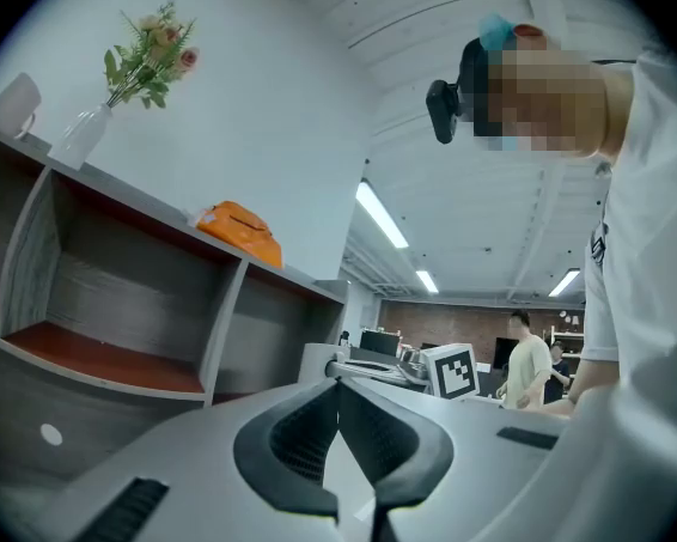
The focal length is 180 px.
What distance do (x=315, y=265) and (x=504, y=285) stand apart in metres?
4.77

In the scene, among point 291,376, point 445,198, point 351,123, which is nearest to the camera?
point 291,376

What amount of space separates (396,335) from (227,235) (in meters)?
2.64

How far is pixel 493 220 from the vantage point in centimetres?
192.9

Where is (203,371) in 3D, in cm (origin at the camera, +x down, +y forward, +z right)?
(15.3, 21.7, -21.1)

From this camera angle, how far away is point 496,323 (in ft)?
11.31

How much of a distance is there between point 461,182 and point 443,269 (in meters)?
2.28

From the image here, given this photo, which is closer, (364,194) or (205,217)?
(205,217)

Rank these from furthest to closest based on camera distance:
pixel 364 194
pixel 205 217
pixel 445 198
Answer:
pixel 445 198 > pixel 364 194 > pixel 205 217

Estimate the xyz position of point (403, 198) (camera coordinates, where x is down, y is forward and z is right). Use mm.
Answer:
(-931, 2144, 816)

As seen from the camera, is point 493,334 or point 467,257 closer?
point 467,257

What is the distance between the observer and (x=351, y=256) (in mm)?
3938

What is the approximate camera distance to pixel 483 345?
3466mm

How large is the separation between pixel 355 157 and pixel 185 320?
865 millimetres

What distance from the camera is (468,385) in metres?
0.16

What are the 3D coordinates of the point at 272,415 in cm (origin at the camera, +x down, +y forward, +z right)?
(5.9, 5.9, -2.8)

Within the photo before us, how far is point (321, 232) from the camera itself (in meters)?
0.58

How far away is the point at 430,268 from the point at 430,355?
3.95 meters

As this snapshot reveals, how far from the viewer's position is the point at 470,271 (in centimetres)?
323.9

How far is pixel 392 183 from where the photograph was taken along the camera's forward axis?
1989mm

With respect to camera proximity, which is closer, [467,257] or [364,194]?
[364,194]

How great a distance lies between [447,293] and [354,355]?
3218mm

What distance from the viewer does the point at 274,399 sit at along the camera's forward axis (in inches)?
2.86
